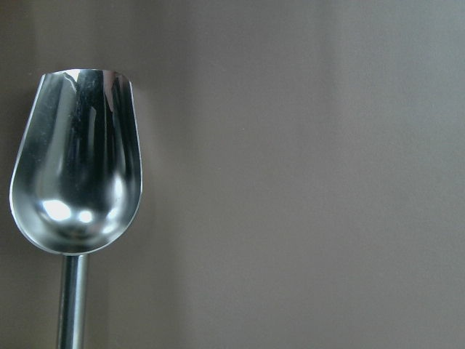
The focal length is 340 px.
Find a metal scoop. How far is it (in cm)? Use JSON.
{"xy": [76, 187], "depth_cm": 26.7}
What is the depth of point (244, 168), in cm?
29.6
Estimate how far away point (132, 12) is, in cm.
28.2
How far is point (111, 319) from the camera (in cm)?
30.5
